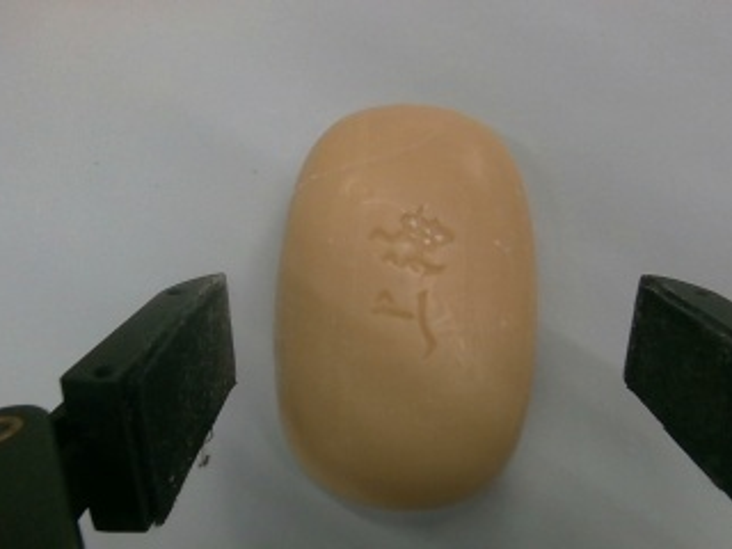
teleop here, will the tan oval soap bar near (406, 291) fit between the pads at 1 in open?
nope
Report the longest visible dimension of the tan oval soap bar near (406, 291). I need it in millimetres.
87 mm.
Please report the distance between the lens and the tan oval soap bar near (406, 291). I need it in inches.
The depth is 4 in.
